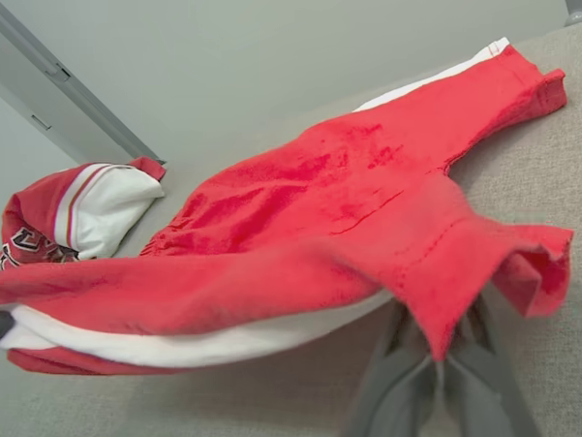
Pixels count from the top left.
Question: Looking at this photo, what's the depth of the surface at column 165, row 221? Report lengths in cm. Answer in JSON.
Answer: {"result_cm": 54.9}

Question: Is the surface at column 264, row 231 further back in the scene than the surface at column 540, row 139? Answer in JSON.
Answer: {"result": true}

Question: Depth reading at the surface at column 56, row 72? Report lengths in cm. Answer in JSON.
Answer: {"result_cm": 115.7}

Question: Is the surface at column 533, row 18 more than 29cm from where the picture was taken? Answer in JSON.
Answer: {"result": true}

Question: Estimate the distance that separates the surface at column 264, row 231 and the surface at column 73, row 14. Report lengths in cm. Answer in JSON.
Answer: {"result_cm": 86.5}

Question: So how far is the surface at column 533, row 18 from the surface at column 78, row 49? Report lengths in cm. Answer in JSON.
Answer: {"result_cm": 87.5}

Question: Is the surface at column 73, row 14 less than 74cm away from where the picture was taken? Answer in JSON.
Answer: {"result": false}

